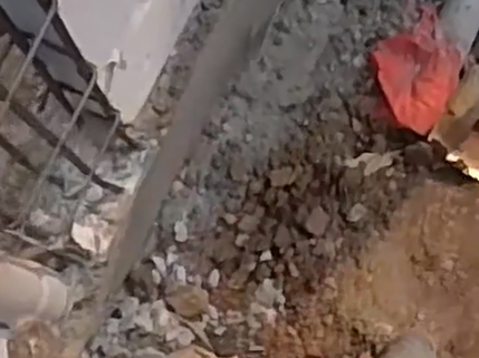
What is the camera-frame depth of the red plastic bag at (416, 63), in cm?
152.3
